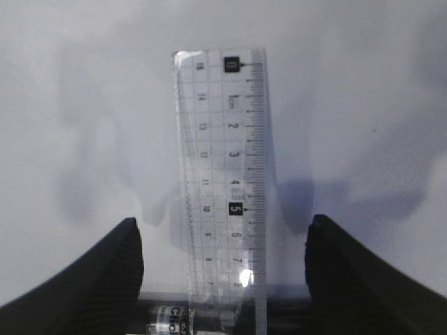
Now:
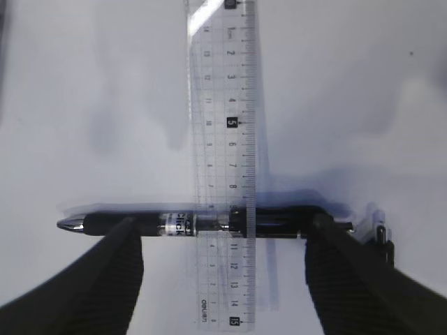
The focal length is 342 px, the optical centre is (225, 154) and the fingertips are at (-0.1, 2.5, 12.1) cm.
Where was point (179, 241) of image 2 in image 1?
out of view
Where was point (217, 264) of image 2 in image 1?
out of view
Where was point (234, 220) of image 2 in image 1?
[239, 324]
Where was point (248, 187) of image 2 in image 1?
[257, 286]
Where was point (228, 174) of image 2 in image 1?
[232, 271]
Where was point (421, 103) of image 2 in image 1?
out of view
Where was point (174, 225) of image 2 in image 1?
[167, 324]
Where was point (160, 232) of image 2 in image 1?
[150, 330]
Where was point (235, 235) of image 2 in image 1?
out of view
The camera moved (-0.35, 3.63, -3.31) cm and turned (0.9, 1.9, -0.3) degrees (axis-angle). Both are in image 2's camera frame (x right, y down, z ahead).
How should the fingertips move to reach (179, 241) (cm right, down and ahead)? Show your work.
Same point in image 1: out of view, so can't triangulate
Depth: about 18.4 cm
Right of the camera = (x - centre x) * depth / focal length = (179 - 225) * 18.4 / 342 = -2.5 cm
Down from the camera = (y - centre y) * depth / focal length = (241 - 154) * 18.4 / 342 = 4.7 cm
Offset = (right, down, depth) - fingertips = (-2.5, 4.7, 18.4) - (-0.1, 2.5, 12.1) = (-2.4, 2.2, 6.3) cm
Between the fingers? no
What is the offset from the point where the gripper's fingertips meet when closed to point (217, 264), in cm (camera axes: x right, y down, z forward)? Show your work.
Same point in image 1: out of view, so can't triangulate
Depth: about 17.1 cm
Right of the camera = (x - centre x) * depth / focal length = (217 - 225) * 17.1 / 342 = -0.4 cm
Down from the camera = (y - centre y) * depth / focal length = (264 - 154) * 17.1 / 342 = 5.5 cm
Offset = (right, down, depth) - fingertips = (-0.4, 5.5, 17.1) - (-0.1, 2.5, 12.1) = (-0.3, 3.0, 5.0) cm
Between the fingers? no
